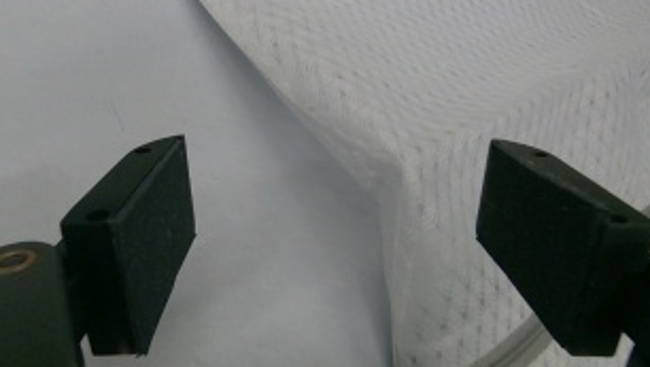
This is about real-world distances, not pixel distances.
How long would a straight line from the spot at (32, 1) to the spot at (160, 102) be? A rough figure will do. It's about 58 mm.
For my depth test, please say which of the spot at (238, 251) and the spot at (546, 223) is the farther object. It would be the spot at (238, 251).
Along the viewing direction, how far away is the spot at (32, 1)? A rough figure will do. That's 154 mm.
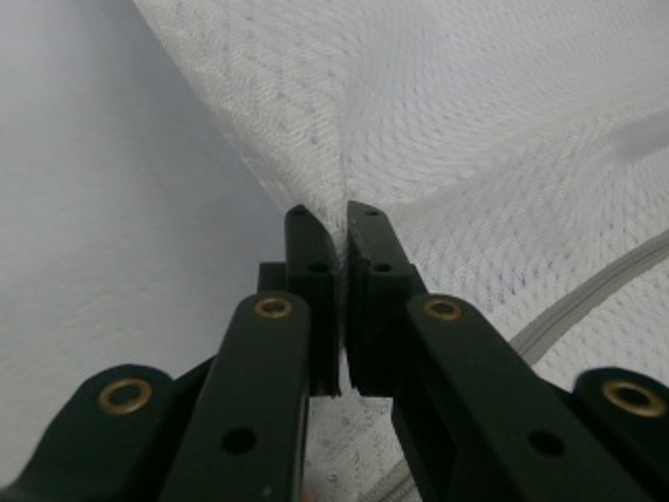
How long would a straight line from the spot at (136, 113) to the spot at (293, 226) be? A rough figure will do. It's about 77 mm.
For my depth test, please say which of the spot at (490, 454) and the spot at (293, 226) is the farther object. It would be the spot at (293, 226).
Along the viewing direction, how far away is the spot at (193, 272)? A rough figure will do. That's 129 mm.
